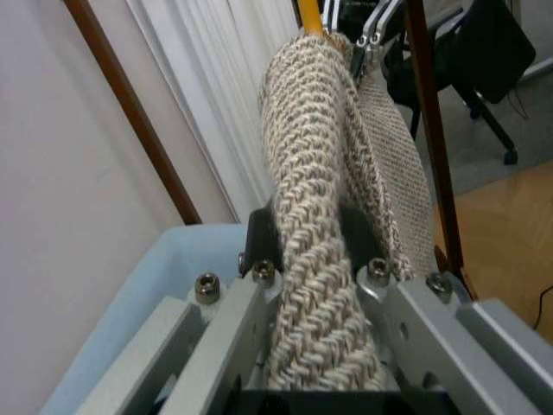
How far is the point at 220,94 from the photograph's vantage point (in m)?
1.106

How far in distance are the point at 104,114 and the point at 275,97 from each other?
2.827 feet

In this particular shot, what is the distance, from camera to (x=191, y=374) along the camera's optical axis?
0.208ft

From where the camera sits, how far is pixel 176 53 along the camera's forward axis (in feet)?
3.456

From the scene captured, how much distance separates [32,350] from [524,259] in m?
1.491

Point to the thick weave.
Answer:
[314,260]

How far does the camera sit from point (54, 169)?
0.654m

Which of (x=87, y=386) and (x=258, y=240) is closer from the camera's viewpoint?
(x=258, y=240)

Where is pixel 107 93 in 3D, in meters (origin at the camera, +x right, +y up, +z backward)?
(-0.503, 0.264, -0.840)

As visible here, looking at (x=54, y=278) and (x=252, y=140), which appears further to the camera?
(x=252, y=140)

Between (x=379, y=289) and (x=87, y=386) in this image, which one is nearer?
(x=379, y=289)

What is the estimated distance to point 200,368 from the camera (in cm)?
6.5

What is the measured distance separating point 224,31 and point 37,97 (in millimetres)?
605

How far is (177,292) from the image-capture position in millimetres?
705

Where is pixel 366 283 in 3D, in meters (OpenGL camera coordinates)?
(0.032, -0.019, -0.096)

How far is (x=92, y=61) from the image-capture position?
813 mm

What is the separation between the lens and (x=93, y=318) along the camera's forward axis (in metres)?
0.650

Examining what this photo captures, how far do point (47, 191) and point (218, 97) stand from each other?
63.8 centimetres
